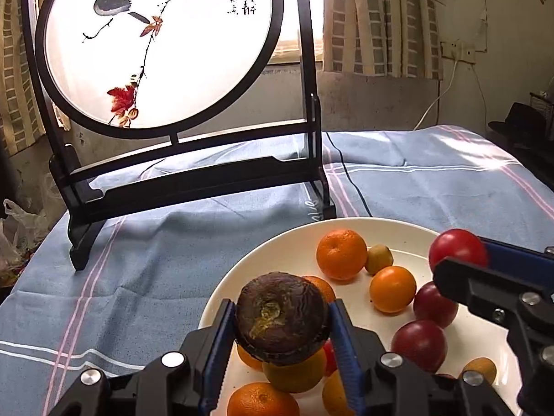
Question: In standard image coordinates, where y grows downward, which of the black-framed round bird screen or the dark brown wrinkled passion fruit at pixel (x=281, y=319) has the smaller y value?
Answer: the black-framed round bird screen

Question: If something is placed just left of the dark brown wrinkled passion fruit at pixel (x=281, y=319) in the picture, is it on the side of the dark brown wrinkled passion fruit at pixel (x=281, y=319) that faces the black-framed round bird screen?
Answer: yes

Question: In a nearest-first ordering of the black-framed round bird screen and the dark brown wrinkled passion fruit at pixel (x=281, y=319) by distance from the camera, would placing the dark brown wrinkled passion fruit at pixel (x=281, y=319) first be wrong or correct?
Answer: correct

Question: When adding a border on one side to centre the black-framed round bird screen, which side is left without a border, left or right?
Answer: right

